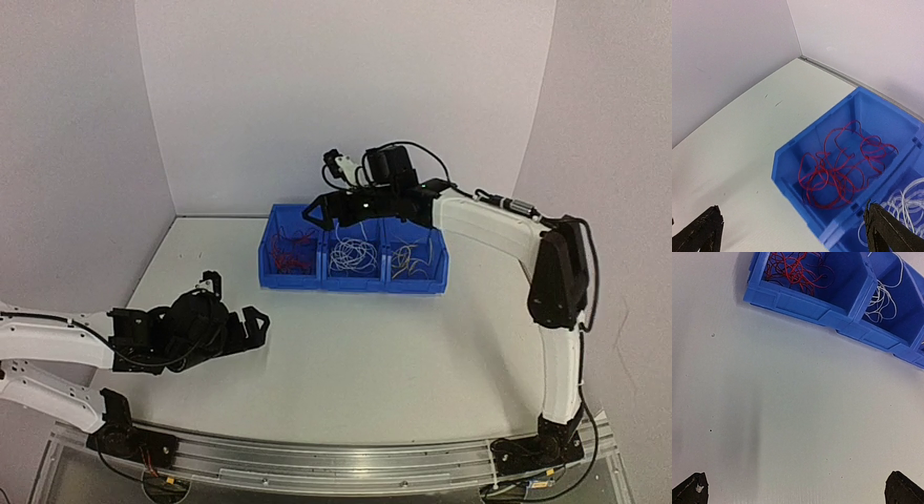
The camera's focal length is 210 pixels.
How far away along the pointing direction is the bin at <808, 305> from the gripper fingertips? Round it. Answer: ~22 centimetres
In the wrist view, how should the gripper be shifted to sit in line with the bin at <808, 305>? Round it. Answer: right by 1 centimetre / up by 6 centimetres
